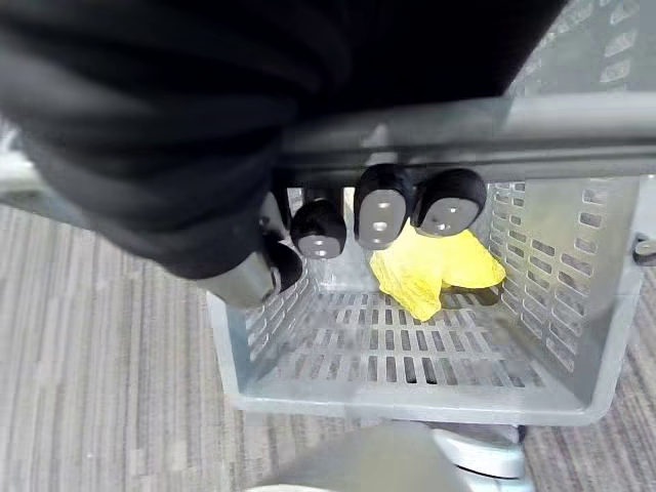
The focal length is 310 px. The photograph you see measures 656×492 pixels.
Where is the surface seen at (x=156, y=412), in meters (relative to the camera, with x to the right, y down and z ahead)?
(-0.337, 0.317, 0.638)

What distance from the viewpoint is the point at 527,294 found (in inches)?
10.51

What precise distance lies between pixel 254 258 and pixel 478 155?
63 millimetres

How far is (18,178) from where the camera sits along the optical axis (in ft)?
0.28

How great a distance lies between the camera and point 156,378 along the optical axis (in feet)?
2.18

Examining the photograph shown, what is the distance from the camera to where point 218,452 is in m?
0.59

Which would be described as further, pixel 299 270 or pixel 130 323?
pixel 130 323

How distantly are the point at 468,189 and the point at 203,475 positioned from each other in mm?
700

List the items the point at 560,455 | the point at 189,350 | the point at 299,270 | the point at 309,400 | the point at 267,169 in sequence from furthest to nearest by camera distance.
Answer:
1. the point at 189,350
2. the point at 560,455
3. the point at 309,400
4. the point at 299,270
5. the point at 267,169

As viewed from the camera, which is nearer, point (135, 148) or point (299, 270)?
point (135, 148)

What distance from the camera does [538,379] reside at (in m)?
0.23

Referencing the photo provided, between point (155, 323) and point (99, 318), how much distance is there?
0.16 m

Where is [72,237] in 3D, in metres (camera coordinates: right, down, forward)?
(-0.689, -0.059, 0.860)

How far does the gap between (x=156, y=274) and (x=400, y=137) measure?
0.81 metres

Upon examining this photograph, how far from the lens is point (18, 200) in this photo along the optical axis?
0.292ft

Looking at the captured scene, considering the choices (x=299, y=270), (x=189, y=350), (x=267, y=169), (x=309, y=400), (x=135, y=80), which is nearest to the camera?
(x=135, y=80)

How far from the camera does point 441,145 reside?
0.242ft

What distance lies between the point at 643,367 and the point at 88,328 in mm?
1134

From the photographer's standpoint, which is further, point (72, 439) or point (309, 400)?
point (72, 439)

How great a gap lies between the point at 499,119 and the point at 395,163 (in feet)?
0.08

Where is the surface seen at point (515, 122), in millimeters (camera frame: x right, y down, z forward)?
(43, -30, 68)

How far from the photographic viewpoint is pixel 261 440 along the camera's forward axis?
580mm

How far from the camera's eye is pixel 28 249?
87.3 centimetres
